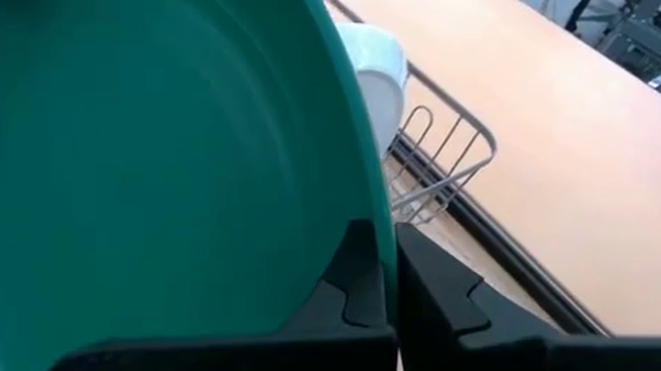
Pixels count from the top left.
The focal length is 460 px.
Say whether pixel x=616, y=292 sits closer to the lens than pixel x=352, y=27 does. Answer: No
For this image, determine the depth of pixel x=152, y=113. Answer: 167 mm
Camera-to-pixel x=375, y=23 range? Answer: 897 mm
